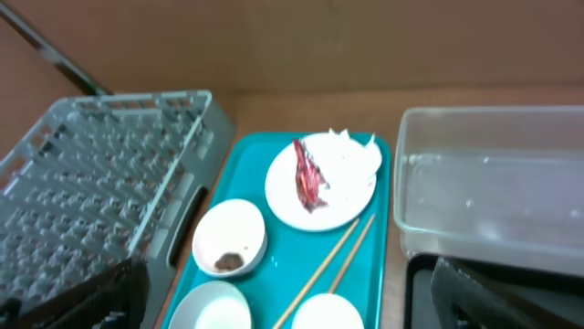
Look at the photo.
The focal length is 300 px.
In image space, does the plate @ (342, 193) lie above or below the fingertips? above
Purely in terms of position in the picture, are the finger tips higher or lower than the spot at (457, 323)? higher
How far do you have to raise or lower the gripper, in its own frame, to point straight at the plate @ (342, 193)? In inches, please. 6.8 inches down
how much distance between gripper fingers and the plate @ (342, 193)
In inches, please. 15.5 inches
